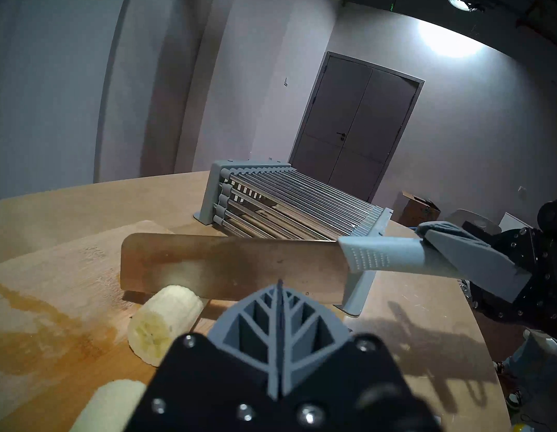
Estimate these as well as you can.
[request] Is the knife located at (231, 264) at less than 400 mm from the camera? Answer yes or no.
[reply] Yes
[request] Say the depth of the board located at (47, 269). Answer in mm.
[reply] About 169 mm
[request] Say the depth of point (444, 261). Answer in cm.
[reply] About 16 cm
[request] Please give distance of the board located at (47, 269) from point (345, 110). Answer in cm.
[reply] About 424 cm
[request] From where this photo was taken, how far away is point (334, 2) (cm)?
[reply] About 334 cm
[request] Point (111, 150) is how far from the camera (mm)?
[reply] About 1484 mm
